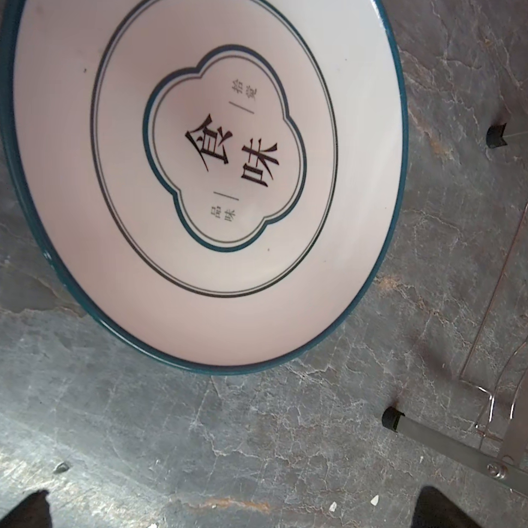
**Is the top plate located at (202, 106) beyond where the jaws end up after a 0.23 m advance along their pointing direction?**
no

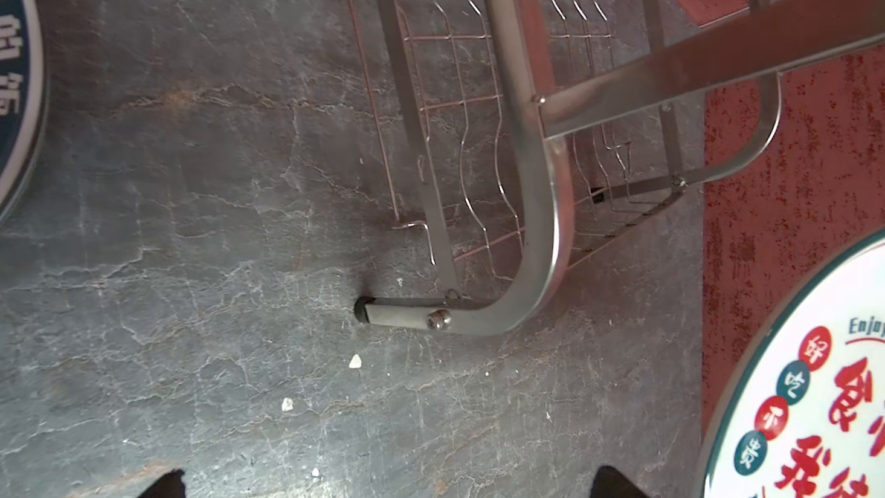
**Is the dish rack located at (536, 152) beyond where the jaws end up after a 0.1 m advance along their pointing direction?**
no

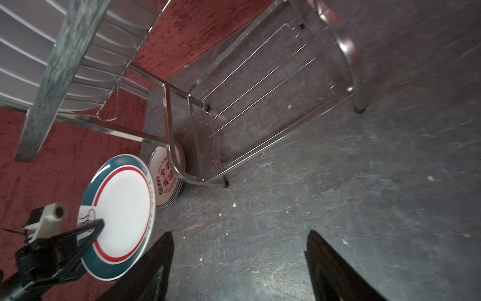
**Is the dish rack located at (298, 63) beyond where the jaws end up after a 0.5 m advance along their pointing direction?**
no

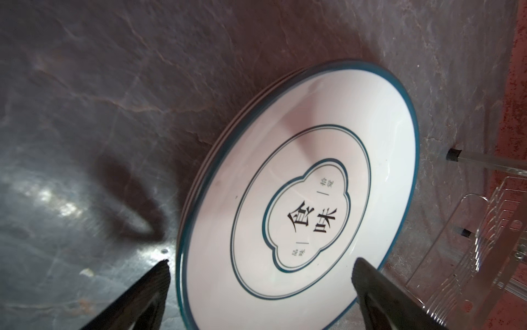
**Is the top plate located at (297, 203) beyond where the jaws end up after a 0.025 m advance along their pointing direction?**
yes

